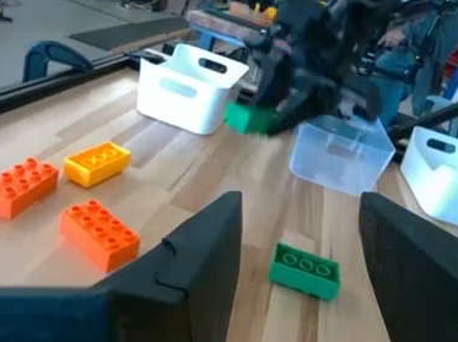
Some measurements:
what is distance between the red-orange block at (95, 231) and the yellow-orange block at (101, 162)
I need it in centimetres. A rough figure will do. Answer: Best guess: 11cm.
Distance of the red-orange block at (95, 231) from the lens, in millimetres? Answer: 316mm from the camera.
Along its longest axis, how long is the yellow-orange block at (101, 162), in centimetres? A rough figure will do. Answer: That's around 7cm.
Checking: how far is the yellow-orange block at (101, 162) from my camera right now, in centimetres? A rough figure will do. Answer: Approximately 41cm.
